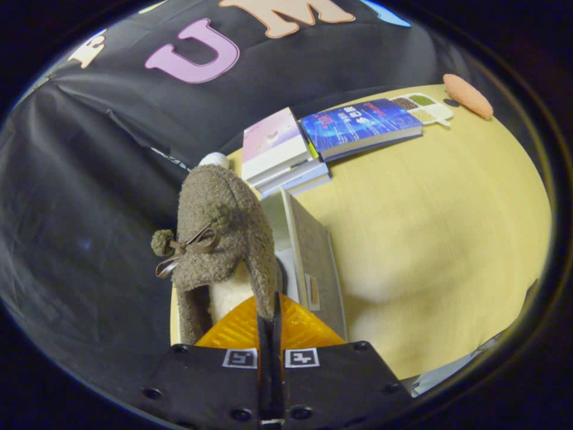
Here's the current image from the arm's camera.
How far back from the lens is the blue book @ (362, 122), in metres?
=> Around 0.374 metres.
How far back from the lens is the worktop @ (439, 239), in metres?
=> Around 0.247 metres.
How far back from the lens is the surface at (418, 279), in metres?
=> Around 0.240 metres.
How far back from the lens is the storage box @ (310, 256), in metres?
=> Around 0.208 metres.
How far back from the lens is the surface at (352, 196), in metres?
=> Around 0.368 metres.
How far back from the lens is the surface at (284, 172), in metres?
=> Around 0.392 metres.
